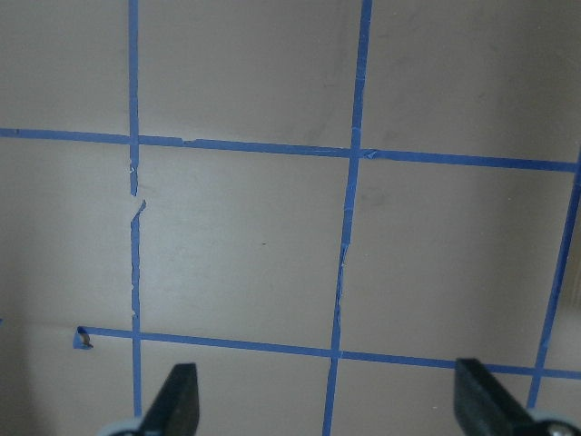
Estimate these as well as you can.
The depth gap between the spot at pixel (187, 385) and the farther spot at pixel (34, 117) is 345 mm.
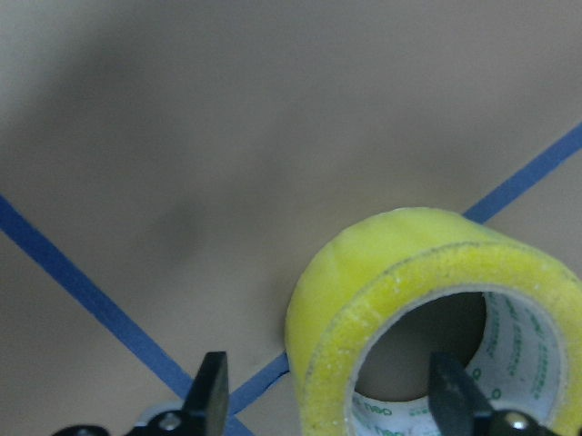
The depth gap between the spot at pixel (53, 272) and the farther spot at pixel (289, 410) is 26 mm.
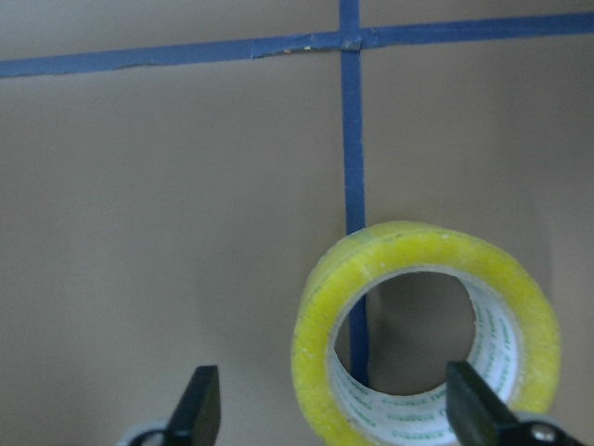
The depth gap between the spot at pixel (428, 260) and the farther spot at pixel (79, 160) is 56 mm.
